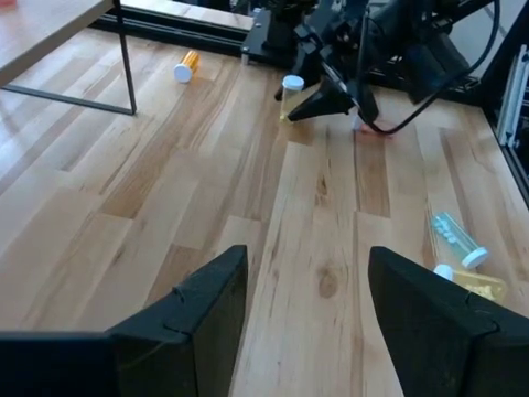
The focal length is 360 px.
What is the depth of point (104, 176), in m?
0.386
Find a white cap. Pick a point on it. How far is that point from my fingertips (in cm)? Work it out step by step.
Where the fingertips would meet: at (315, 264), depth: about 11.0 cm
White cap: at (476, 257), depth: about 35.3 cm
Ahead = object depth - fingertip depth = 35.3 - 11.0 = 24.3 cm
Right of the fingertips: about 18.3 cm
Down from the fingertips: about 3.7 cm
Total distance = sqrt(ahead^2 + right^2 + down^2) = sqrt(24.3^2 + 18.3^2 + 3.7^2) = 30.6 cm
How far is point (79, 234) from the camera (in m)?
0.333
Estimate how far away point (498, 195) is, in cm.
45.6
